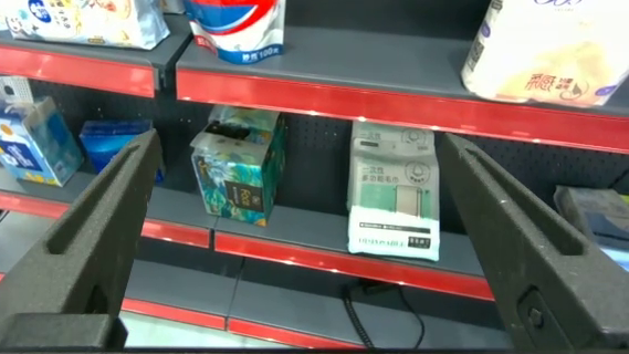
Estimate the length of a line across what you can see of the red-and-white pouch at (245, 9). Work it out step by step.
Real span ≈ 12.7 cm
Edge pixels: (185, 9), (285, 9)
Span in pixels = 285 - 185 = 100 px
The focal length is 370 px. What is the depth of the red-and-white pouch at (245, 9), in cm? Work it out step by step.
Distance = focal length · real span / span in pixels = 370 · 12.7 / 100 = 47.0 cm
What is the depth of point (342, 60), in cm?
47.9
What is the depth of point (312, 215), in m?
0.78
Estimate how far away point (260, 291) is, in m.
1.00
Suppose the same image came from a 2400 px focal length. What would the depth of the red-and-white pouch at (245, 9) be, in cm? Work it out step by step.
Distance = focal length · real span / span in pixels = 2400 · 12.7 / 100 = 304.8 cm
